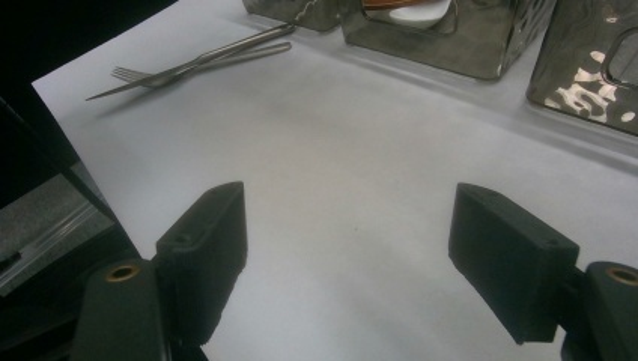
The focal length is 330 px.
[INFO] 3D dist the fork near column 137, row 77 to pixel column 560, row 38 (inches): 15.3
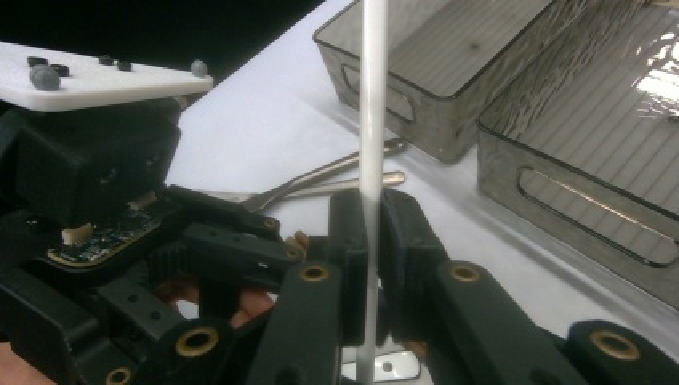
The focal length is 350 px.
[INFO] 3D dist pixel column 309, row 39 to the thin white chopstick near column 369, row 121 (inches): 15.8
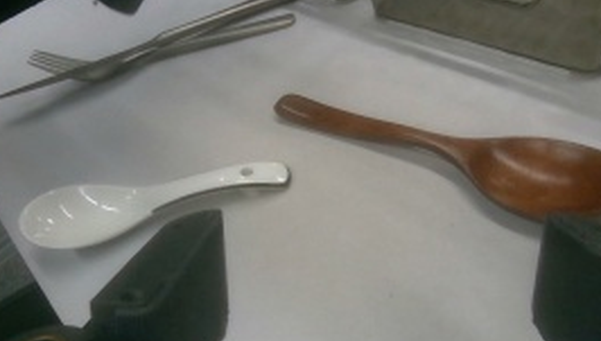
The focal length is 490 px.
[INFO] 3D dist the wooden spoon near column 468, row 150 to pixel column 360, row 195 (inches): 2.1
